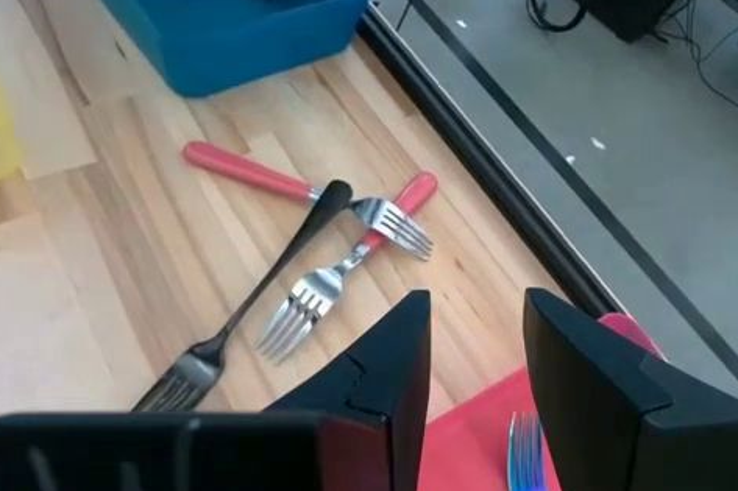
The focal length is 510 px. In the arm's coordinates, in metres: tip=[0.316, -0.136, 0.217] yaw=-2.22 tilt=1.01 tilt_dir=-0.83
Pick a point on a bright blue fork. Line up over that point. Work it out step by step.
Bright blue fork: at (529, 473)
Spot straight below the gripper: (341, 479)
Gap right in the image ≈ 0.117 m
Gap up in the image ≈ 0.008 m
Image right, in the arm's axes = (cos(yaw), sin(yaw)) = (cos(-2.22), sin(-2.22)) = (-0.605, -0.797)
Image up, in the arm's axes = (-sin(yaw), cos(yaw)) = (0.797, -0.605)
Move = gap right × image right + gap up × image up = 0.117 × (-0.605, -0.797) + 0.008 × (0.797, -0.605) = (-0.064, -0.098) m
Goal = tip + move = (0.316, -0.136) + (-0.064, -0.098) = (0.252, -0.234) m
Length of the move = √((-0.064)² + (-0.098)²) = 0.117 m
Already lined up (within 0.02 m)? 0.117 ≥ 0.02, so no
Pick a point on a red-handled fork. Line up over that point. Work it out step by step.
Red-handled fork: at (373, 209)
Spot straight below the gripper: (341, 479)
Gap right in the image ≈ 0.001 m
Gap up in the image ≈ 0.173 m
Image right, in the arm's axes = (cos(yaw), sin(yaw)) = (cos(-2.22), sin(-2.22)) = (-0.605, -0.797)
Image up, in the arm's axes = (-sin(yaw), cos(yaw)) = (0.797, -0.605)
Move = gap right × image right + gap up × image up = 0.001 × (-0.605, -0.797) + 0.173 × (0.797, -0.605) = (0.137, -0.105) m
Goal = tip + move = (0.316, -0.136) + (0.137, -0.105) = (0.453, -0.241) m
Length of the move = √(0.137² + (-0.105)²) = 0.173 m
Already lined up (within 0.02 m)? 0.173 ≥ 0.02, so no
